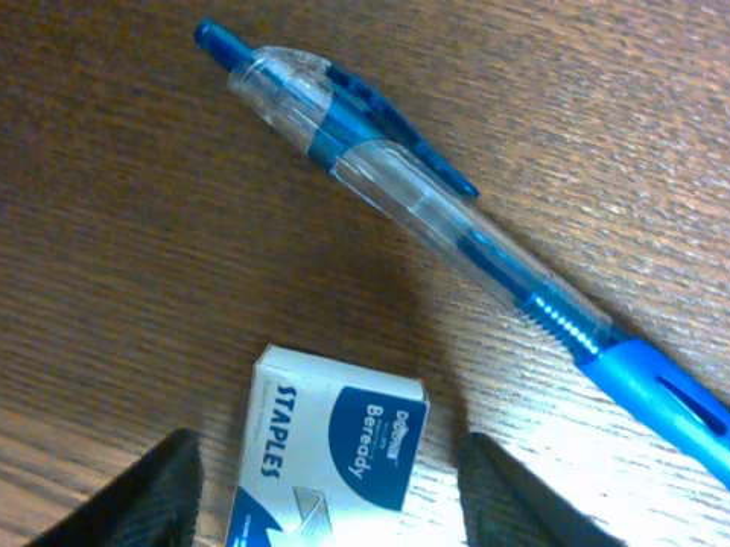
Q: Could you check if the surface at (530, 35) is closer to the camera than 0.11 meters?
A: yes
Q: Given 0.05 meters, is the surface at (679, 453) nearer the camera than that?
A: no
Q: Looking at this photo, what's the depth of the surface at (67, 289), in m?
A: approx. 0.10 meters
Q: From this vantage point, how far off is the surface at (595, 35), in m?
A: approx. 0.09 meters
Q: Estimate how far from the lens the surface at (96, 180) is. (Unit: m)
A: approx. 0.09 meters
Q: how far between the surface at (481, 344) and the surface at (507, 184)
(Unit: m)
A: approx. 0.03 meters
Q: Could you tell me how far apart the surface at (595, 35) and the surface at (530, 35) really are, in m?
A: approx. 0.01 meters
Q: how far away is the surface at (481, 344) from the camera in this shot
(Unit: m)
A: approx. 0.10 meters
